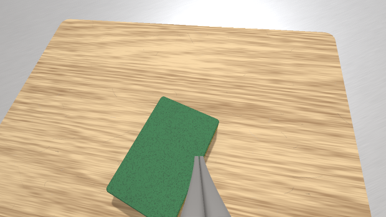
Input: Is the sponge at pixel <163, 160> farther from the camera than the spot at pixel <16, 152>, or is it the other way around?
Output: The spot at pixel <16, 152>.
Input: Depth-wise, the spot at pixel <364, 154> or the spot at pixel <36, 64>: which comes first?
Output: The spot at pixel <364, 154>.
Input: Work out whether the spot at pixel <38, 0> or the spot at pixel <332, 150> is the more distant one.
Output: The spot at pixel <38, 0>.
Input: How far does the spot at pixel <325, 183> lie from the point of view of this shot in meters?
Output: Roughly 0.171 metres.
Input: Camera-to-spot at pixel <298, 163> range in meters?
Output: Roughly 0.180 metres.
